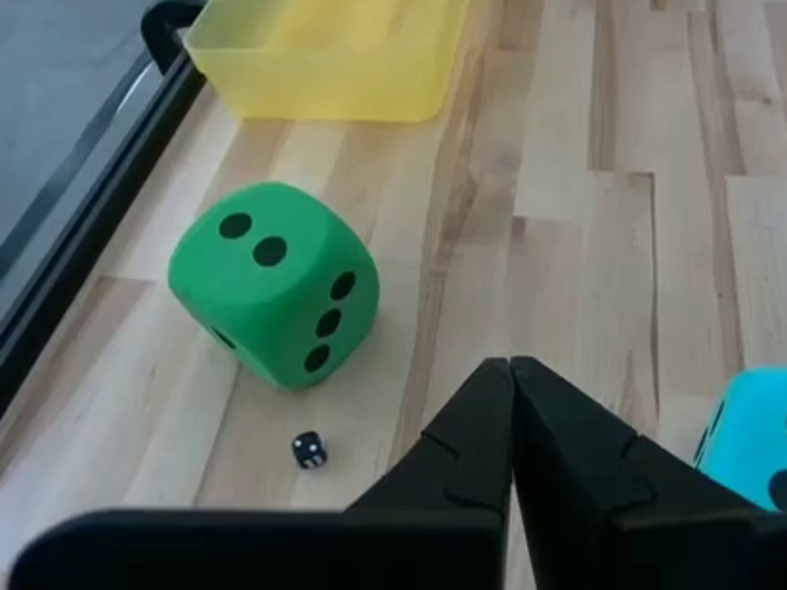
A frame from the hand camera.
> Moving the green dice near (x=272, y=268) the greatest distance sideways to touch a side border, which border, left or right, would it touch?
right
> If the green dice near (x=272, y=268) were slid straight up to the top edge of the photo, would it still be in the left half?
yes
